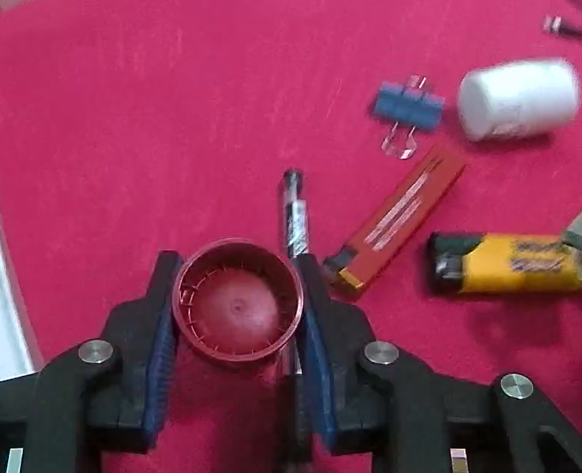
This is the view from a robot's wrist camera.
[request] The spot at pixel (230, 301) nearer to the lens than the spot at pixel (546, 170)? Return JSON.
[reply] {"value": true}
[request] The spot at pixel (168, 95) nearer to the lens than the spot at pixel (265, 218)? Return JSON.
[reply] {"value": false}
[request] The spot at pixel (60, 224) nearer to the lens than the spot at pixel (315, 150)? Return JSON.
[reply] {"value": true}
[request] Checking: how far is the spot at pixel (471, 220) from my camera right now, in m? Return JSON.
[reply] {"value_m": 0.189}
